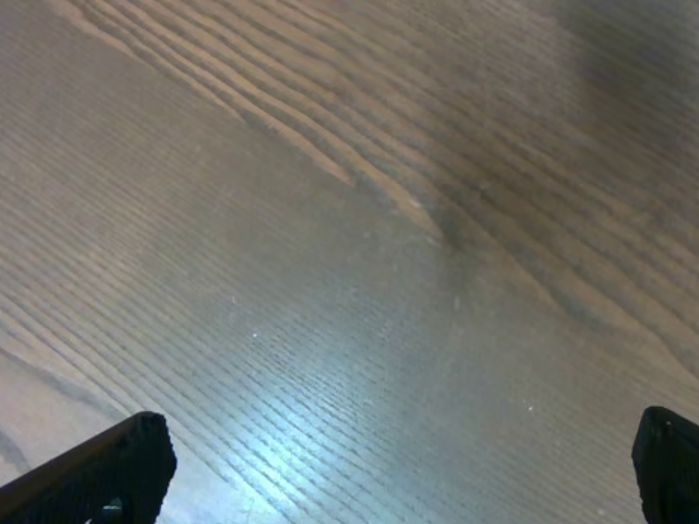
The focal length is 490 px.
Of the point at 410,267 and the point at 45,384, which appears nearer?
the point at 410,267

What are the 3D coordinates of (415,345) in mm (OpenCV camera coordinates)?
(37, 47, 271)

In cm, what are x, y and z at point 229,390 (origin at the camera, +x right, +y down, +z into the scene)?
(-6.8, 7.4, 28.6)

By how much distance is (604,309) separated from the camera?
10.06 inches

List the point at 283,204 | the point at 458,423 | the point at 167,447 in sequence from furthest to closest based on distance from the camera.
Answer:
the point at 283,204 > the point at 458,423 > the point at 167,447

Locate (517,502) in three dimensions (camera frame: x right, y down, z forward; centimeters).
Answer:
(9.1, 13.0, 25.6)

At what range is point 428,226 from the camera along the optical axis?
274 millimetres

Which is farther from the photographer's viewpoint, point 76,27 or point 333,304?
point 76,27

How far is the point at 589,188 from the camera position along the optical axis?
0.857 feet

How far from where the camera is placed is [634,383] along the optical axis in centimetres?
25.0

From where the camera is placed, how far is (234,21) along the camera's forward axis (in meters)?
0.303

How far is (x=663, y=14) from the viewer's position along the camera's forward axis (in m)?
0.262

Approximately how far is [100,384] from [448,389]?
0.667ft

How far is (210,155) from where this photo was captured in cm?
29.9

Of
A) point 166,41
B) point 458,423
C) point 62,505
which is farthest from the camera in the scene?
point 166,41

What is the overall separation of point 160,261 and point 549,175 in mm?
230

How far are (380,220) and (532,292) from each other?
0.308 ft

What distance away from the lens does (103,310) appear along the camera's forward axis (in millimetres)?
302

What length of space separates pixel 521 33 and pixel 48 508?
0.298 m

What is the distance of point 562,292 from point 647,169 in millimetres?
83

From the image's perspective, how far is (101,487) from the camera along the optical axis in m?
0.078

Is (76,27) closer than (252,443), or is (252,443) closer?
(252,443)

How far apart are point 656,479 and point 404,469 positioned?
20.0 centimetres
